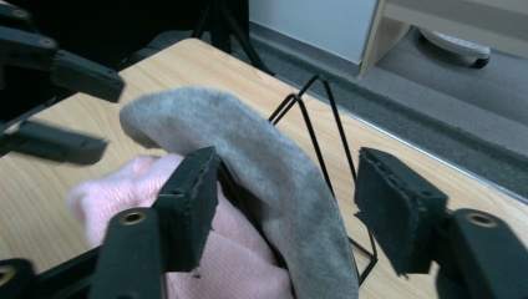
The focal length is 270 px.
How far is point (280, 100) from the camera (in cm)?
43.2
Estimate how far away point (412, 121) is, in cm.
119.3
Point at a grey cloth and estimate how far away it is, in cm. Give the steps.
Pixel: (183, 120)
Opposite edges: (162, 92), (357, 278)
Apparent span = sqrt((357 - 162)^2 + (278 - 92)^2) = 269 px
True span ≈ 14.2 cm
Distance = focal length * true span / apparent span = 270 * 14.2 / 269 = 14.3 cm
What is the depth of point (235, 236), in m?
0.127
